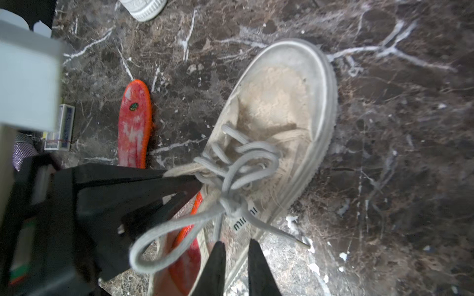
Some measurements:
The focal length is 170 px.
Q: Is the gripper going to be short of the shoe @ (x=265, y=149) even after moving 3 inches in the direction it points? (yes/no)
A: no
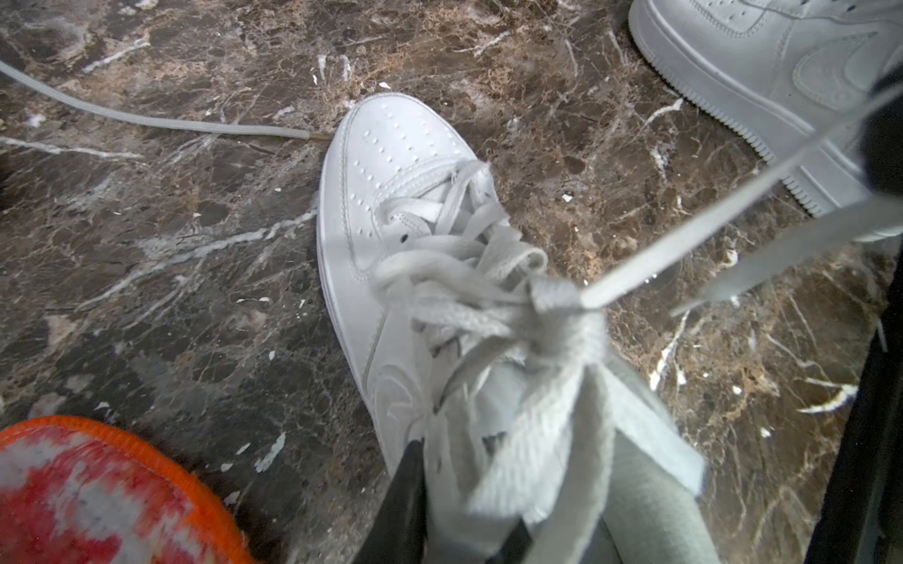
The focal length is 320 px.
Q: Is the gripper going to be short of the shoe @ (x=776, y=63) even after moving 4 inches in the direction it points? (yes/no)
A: yes
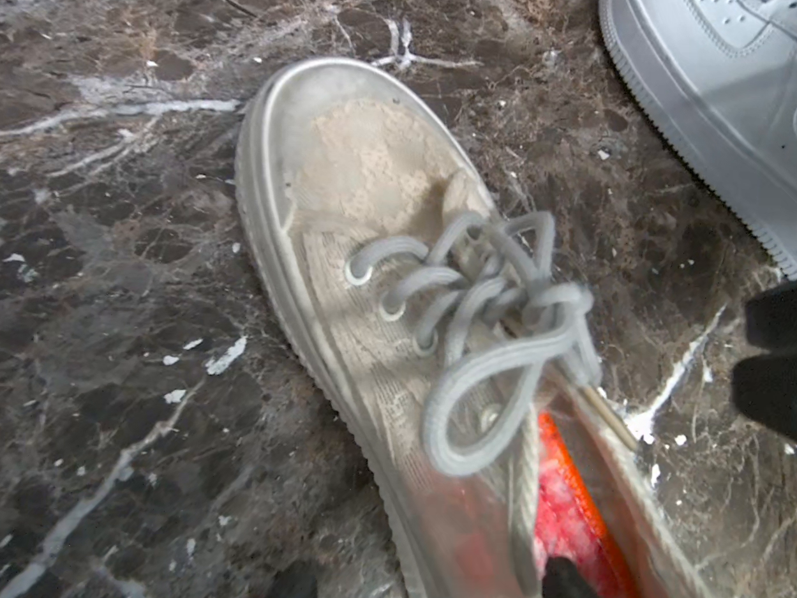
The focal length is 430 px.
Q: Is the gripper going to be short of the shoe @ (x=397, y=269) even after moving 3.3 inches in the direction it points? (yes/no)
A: no
